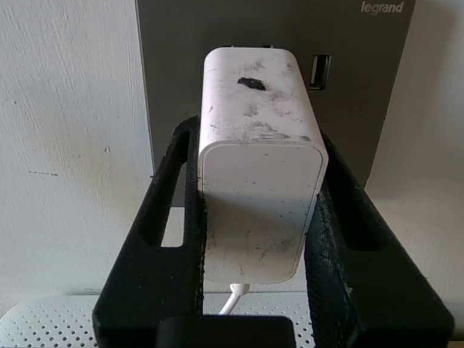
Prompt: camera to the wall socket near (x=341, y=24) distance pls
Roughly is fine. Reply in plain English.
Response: The wall socket near (x=341, y=24) lies at roughly 5 inches from the camera.

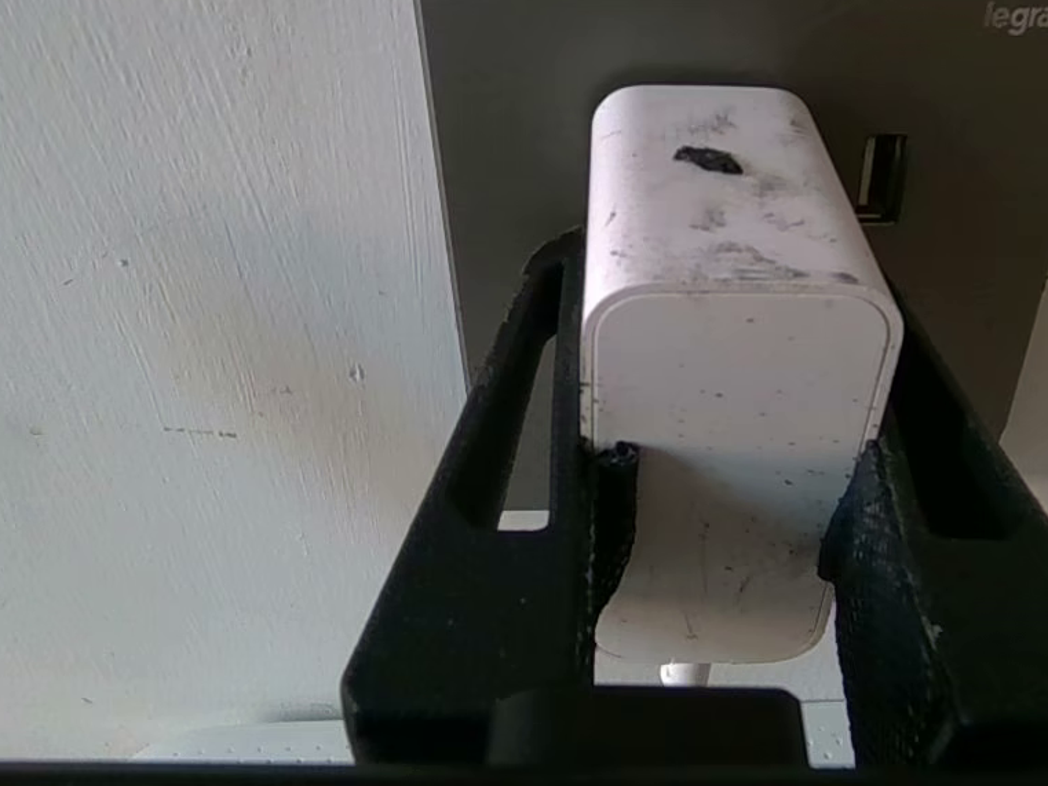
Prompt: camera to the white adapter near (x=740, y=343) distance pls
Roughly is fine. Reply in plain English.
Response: The white adapter near (x=740, y=343) lies at roughly 4 inches from the camera.

